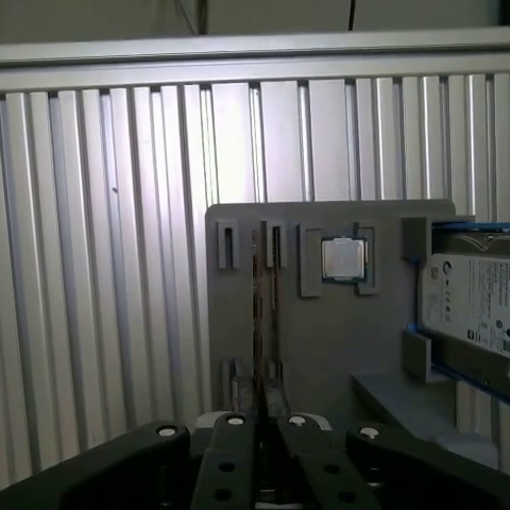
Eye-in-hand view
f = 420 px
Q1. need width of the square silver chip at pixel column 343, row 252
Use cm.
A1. approximately 3.3 centimetres

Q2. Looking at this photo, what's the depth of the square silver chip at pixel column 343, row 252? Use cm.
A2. approximately 32.7 centimetres

